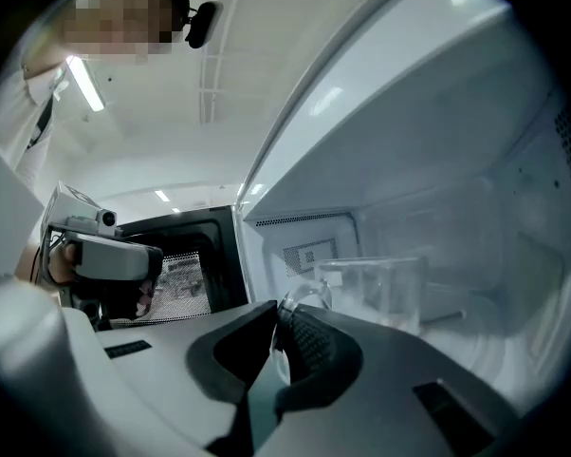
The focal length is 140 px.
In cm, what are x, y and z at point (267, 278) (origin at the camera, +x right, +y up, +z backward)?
(-2.9, -7.9, -21.6)

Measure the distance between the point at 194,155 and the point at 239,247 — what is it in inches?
108.18

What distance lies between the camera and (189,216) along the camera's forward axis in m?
0.180

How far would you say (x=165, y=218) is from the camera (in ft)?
0.550

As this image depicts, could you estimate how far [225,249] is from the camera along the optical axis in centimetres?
20.4

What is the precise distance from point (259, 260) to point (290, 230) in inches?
2.81

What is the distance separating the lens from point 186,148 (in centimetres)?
202.2

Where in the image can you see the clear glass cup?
(379,290)

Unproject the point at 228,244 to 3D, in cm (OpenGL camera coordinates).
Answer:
(-8.5, -2.4, -20.4)

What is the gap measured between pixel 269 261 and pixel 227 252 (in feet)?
0.219

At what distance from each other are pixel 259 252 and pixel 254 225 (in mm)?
40

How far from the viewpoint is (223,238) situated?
0.202 m

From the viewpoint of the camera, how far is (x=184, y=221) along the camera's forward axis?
0.180 metres

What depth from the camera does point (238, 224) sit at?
202mm

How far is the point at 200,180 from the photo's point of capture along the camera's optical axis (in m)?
2.138
